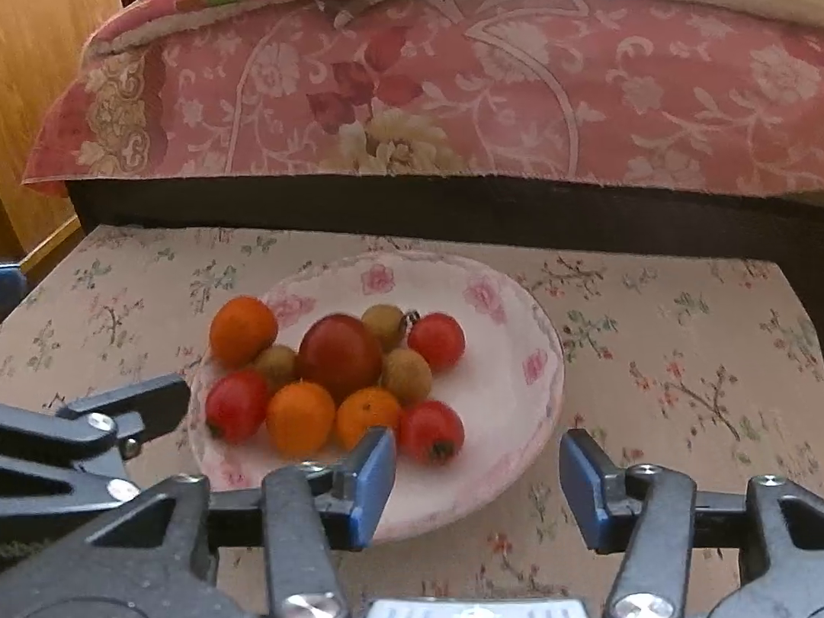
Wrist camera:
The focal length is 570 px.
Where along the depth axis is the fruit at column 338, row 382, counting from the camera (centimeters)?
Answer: 26.0 cm
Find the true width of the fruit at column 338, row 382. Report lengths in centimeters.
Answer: 4.2 cm
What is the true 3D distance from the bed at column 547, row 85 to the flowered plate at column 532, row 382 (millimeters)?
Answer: 175 mm
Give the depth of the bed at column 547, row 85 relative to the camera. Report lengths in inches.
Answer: 12.4 in
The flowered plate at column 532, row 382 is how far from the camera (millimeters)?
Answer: 265 mm
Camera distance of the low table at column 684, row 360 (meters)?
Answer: 0.292 m
